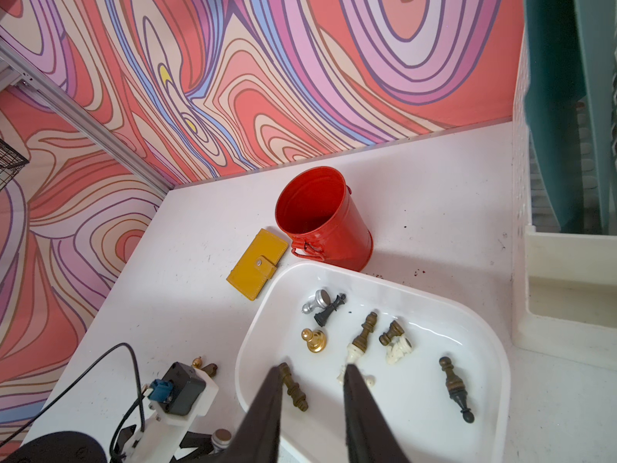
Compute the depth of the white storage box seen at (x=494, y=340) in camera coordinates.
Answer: roughly 20 centimeters
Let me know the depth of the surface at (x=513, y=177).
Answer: roughly 32 centimeters
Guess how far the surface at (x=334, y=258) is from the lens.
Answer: roughly 33 centimeters
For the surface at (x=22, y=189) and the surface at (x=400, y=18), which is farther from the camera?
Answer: the surface at (x=22, y=189)
